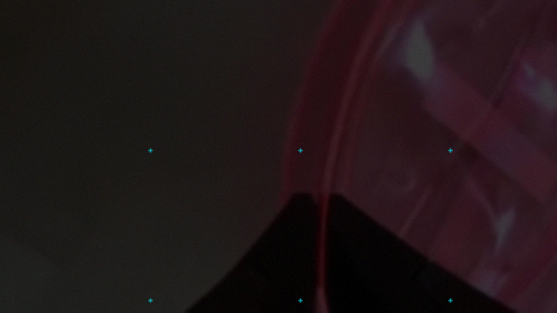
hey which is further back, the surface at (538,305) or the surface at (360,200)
the surface at (538,305)
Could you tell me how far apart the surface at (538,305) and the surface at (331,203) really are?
approx. 5.0 in
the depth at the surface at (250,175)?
approx. 4.9 in
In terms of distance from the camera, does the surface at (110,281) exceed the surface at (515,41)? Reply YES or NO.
NO
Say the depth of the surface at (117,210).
approx. 4.4 in
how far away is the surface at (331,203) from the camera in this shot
approx. 4.0 in
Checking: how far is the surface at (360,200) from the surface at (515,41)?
approx. 2.5 in
